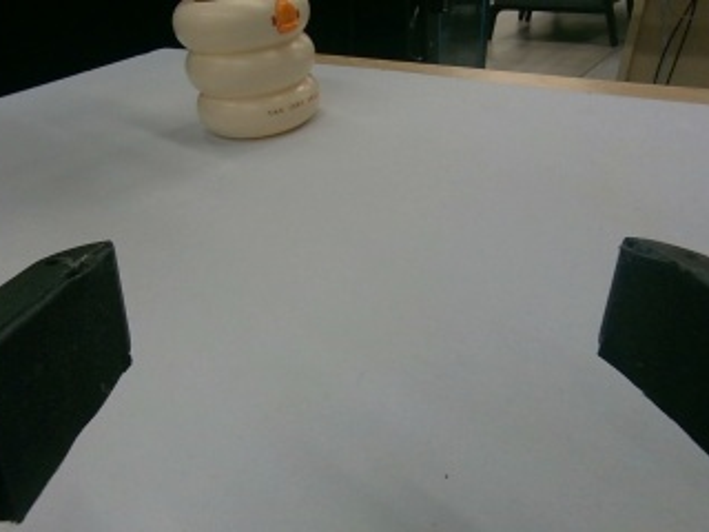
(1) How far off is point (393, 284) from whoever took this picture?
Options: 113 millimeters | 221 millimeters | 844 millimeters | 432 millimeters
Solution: 221 millimeters
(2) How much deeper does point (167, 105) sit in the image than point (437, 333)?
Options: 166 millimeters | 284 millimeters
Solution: 284 millimeters
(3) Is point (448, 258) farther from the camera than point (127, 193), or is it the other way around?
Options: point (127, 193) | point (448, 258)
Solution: point (127, 193)
